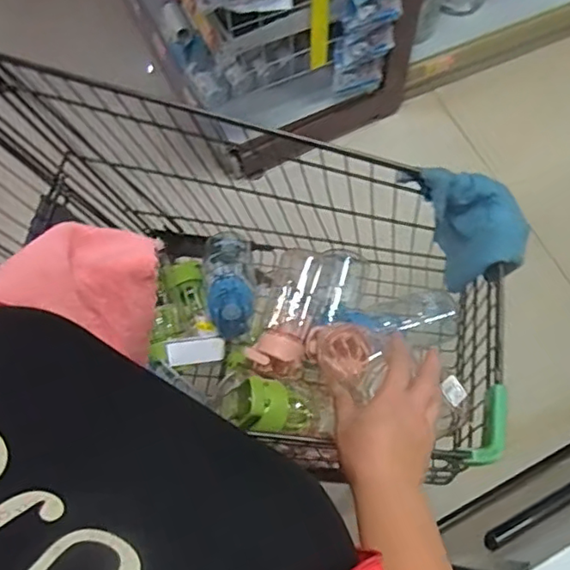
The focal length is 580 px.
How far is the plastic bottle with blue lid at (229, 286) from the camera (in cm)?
92.1
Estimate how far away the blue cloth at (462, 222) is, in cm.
73.7
